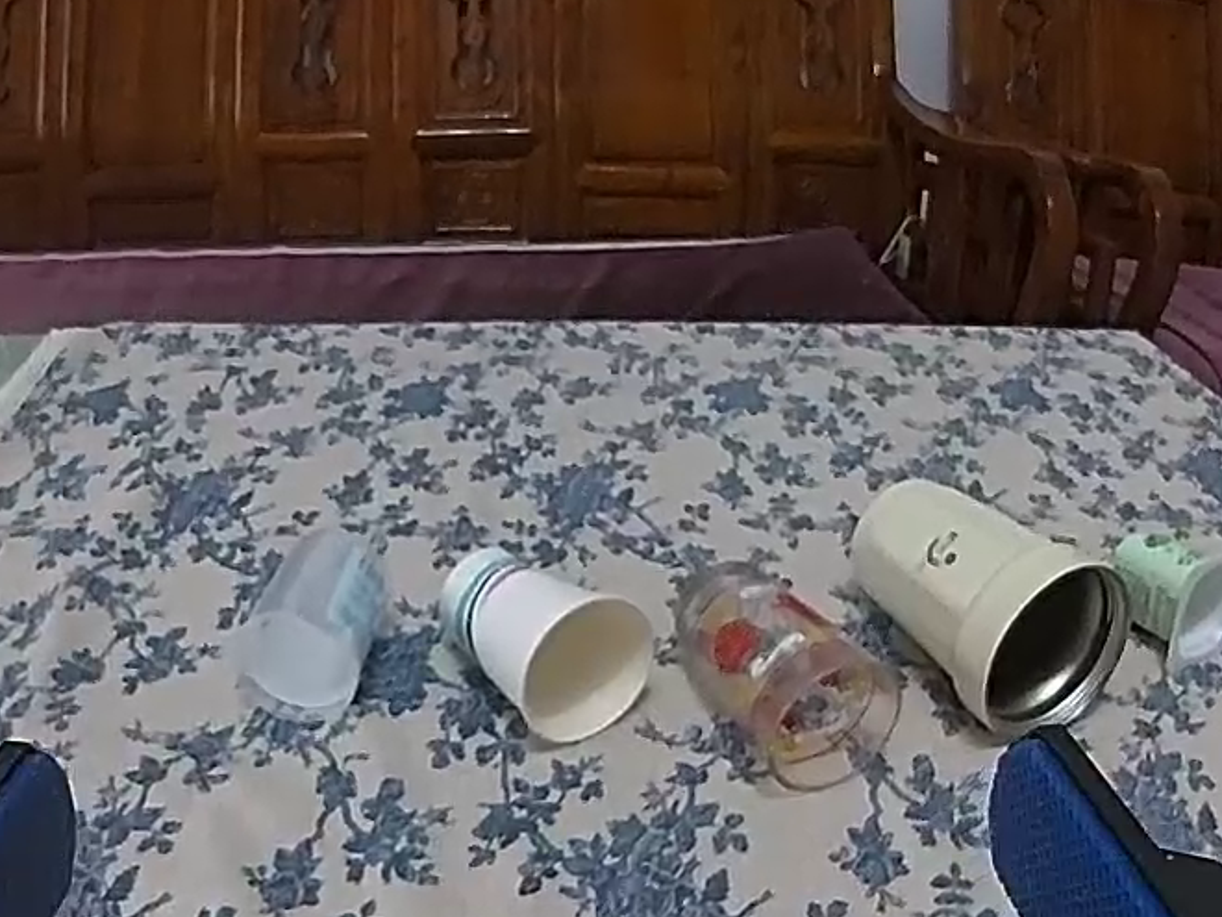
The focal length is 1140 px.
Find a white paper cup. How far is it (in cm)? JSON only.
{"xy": [552, 640], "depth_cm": 47.5}
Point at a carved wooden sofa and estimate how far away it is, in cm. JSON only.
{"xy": [261, 56], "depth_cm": 151.6}
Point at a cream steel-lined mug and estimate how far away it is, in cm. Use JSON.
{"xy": [993, 612], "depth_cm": 46.2}
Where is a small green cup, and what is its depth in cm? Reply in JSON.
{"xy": [1182, 588], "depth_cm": 51.1}
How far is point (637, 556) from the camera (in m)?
0.631
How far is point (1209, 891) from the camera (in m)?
0.080
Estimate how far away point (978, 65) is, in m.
1.540
